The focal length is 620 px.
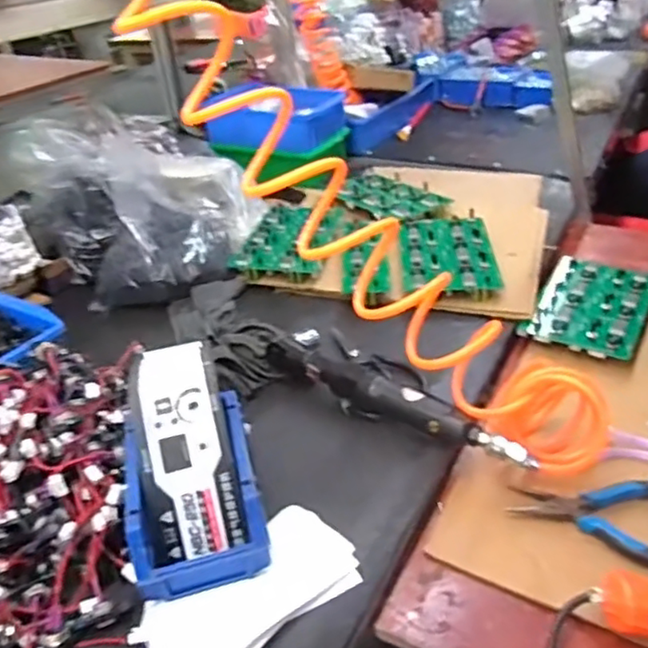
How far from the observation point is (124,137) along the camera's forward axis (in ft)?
3.738

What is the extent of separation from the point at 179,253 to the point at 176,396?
351mm

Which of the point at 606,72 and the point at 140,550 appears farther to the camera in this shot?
the point at 606,72

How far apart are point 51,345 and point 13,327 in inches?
4.57

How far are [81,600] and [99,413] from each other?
168 mm

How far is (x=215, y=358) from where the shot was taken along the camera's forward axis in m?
0.683

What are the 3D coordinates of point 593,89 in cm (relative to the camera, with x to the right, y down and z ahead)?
(67.4, -58.6, 151.9)

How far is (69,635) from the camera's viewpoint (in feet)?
1.543

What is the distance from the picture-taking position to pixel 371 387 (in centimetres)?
62.6

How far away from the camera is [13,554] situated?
51.4 centimetres

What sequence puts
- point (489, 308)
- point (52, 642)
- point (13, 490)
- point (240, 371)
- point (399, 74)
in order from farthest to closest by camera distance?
1. point (399, 74)
2. point (489, 308)
3. point (240, 371)
4. point (13, 490)
5. point (52, 642)

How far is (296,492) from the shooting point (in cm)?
59.1

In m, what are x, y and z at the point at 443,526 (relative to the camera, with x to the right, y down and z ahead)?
(0.109, 0.185, 0.567)

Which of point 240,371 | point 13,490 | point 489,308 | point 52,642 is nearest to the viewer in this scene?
point 52,642

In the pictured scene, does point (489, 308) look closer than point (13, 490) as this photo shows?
No

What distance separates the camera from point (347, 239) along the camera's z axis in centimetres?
57.1

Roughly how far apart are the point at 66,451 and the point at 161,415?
93 mm

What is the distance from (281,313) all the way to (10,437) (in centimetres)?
36.8

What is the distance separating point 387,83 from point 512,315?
31.47 inches

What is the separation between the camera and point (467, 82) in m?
1.673

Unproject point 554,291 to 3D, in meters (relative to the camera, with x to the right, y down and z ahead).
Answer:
(0.308, -0.044, 0.813)

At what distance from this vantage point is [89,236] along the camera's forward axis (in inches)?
35.26

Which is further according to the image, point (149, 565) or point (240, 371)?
point (240, 371)
